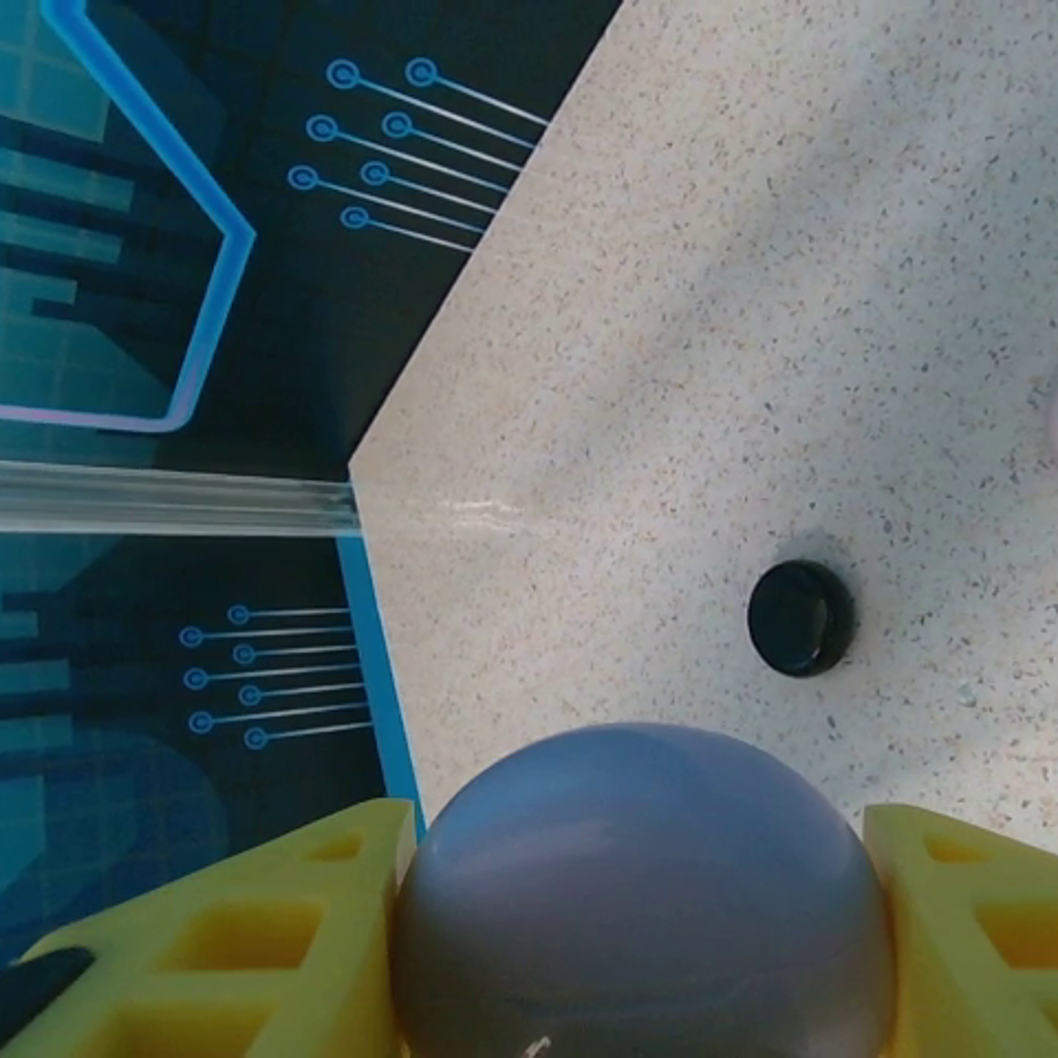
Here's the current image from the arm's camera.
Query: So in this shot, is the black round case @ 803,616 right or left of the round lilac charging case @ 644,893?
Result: right
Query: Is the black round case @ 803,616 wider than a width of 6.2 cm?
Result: Nope
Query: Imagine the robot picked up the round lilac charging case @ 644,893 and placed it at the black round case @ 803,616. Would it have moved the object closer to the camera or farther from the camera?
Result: farther
